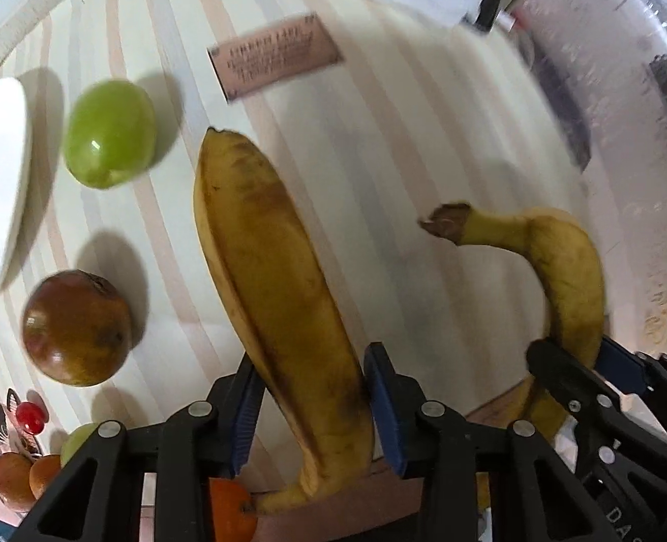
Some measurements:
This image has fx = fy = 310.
Q: how far apart the spot at x=266, y=21 and the spot at x=480, y=413
I need it in cm.
A: Approx. 27.2 centimeters
Q: Given the spot at x=266, y=21 and the spot at x=396, y=458, return the one closer to the camera.
A: The spot at x=396, y=458
Q: Give me the direct distance from the spot at x=196, y=42 to the spot at x=332, y=193. I need it in cm.
A: Approx. 13.0 centimeters
Q: the depth at the spot at x=196, y=42, in cm?
A: Approx. 13.8 centimeters
Q: Distance, the spot at x=164, y=229 to the spot at x=396, y=458, in cm?
A: Approx. 14.6 centimeters
Q: If I'm looking through this camera, how far away is the spot at x=480, y=413, in cm?
A: Approx. 16.2 centimeters
Q: Give the depth of the spot at x=332, y=193 relative to the camera. I need it in cm.
A: Approx. 14.9 centimeters
Q: Estimate the camera's range to the spot at x=164, y=229. I need it in cm.
A: Approx. 14.4 centimeters
